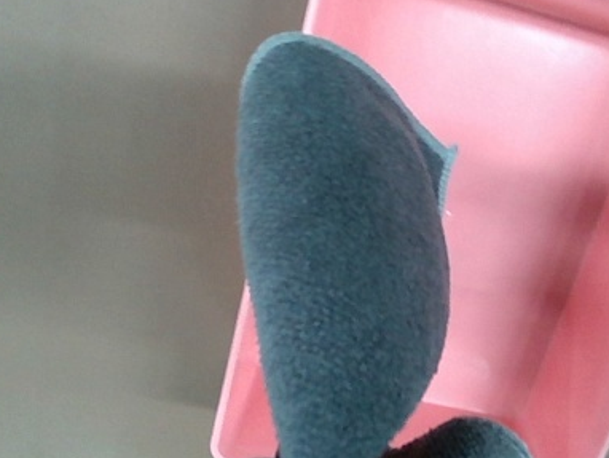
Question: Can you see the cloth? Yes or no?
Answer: Yes

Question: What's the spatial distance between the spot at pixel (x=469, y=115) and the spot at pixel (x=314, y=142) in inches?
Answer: roughly 11.1 in

